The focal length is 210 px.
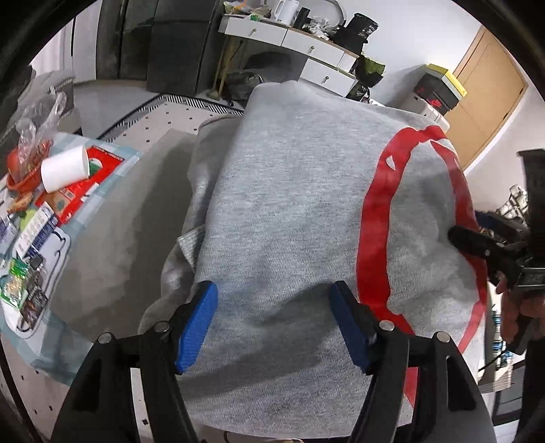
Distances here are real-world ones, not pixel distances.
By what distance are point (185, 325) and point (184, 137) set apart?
9.89 inches

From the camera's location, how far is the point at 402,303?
0.103 m

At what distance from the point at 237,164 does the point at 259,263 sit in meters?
0.062

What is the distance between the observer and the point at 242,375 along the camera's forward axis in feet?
0.287

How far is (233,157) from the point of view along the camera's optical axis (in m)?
0.125

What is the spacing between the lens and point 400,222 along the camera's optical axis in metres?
0.123

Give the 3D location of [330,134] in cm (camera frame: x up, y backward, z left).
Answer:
(7.5, -14.2, -4.5)

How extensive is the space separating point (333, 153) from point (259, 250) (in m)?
0.086

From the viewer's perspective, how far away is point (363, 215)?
4.88 inches

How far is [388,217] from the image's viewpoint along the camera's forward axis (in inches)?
4.93

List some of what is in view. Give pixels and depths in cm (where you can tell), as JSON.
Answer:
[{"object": "grey sweatshirt", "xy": [290, 190], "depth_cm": 12.3}, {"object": "plastic bag", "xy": [37, 119]}, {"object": "grey table", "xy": [129, 211]}, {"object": "tipped white paper cup", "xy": [66, 170]}]

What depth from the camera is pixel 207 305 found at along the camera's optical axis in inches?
3.63

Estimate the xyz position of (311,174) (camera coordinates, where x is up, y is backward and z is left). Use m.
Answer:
(0.037, -0.129, -0.025)

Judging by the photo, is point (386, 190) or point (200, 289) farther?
point (386, 190)

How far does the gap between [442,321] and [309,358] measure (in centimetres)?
8.9

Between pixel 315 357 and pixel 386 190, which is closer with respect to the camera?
pixel 315 357

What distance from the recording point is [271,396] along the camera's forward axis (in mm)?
83
